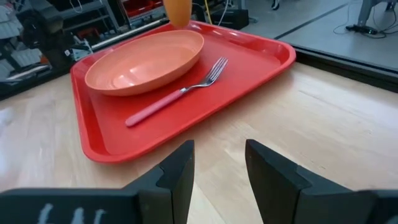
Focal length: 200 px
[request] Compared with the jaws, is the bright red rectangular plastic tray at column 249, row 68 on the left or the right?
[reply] Right
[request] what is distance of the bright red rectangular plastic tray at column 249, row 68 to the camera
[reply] 34.7 centimetres
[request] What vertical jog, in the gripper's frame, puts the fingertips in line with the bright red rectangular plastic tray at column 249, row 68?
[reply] Up 0.6 centimetres
